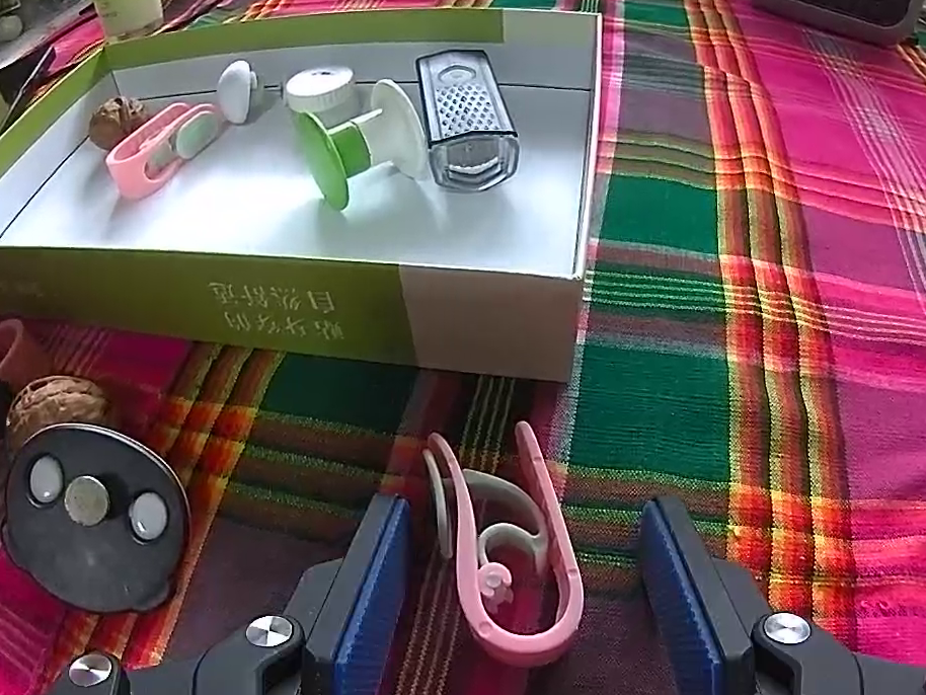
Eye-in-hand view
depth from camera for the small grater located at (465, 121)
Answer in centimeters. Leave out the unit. 17.9
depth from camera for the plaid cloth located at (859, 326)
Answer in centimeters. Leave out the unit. 16.0
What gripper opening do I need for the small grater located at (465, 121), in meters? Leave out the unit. 0.026
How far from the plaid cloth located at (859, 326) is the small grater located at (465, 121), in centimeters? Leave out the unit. 13.1
